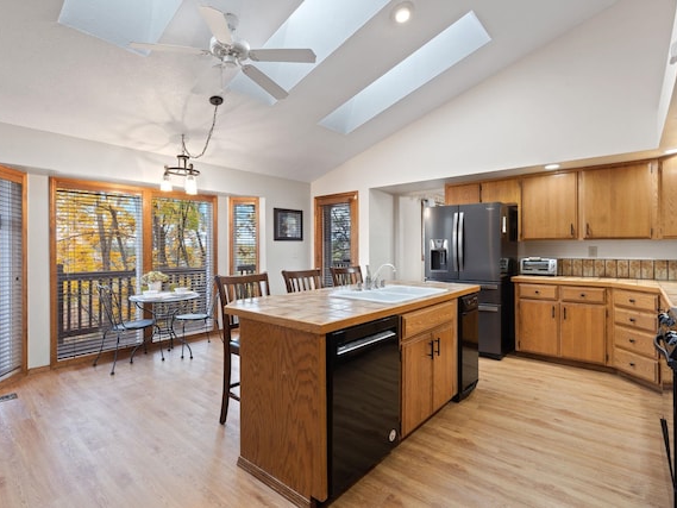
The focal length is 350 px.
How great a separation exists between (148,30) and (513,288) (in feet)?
13.7

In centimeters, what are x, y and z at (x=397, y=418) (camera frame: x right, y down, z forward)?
(35, 95, 205)

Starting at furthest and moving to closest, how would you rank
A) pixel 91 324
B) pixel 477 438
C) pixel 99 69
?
pixel 91 324
pixel 99 69
pixel 477 438

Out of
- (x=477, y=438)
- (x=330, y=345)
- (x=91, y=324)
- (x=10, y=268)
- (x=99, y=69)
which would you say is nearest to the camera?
(x=330, y=345)

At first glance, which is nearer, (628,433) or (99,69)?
(628,433)

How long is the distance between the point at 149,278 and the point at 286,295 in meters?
2.28

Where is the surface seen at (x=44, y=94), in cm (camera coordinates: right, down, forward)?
(-235, -128, 289)

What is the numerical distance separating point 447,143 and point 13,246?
4712 millimetres

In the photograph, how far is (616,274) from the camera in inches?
149

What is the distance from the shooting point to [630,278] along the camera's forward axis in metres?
3.65

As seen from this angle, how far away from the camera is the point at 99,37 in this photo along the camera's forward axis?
2481 millimetres

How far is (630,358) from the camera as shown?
3.18 m

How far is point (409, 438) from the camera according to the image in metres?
2.31

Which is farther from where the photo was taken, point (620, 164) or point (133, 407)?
point (620, 164)

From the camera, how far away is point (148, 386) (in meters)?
3.25

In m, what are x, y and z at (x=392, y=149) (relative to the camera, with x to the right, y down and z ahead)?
(0.75, -1.45, 4.90)

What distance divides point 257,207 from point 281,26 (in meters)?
2.83

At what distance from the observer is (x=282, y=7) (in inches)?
99.3

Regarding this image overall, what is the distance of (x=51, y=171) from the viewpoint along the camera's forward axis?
350 cm

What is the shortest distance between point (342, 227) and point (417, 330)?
3538 millimetres

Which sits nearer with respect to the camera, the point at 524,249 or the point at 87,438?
the point at 87,438

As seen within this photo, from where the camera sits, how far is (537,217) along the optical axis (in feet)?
13.0

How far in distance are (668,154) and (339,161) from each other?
3.70m
